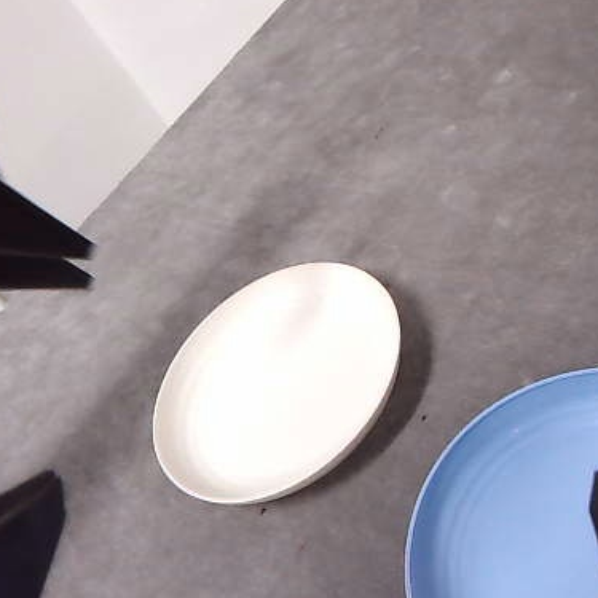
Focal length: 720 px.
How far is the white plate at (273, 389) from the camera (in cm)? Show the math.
True span ~ 19.4 cm
Edges: (177, 485), (379, 283)
Span in pixels = sqrt((379 - 177)**2 + (485 - 283)**2) = 286 px
Distance from the camera = focal length * true span / span in pixels = 720 * 19.4 / 286 = 48.8 cm
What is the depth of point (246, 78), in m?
0.87
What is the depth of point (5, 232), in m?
0.40
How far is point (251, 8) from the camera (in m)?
1.09
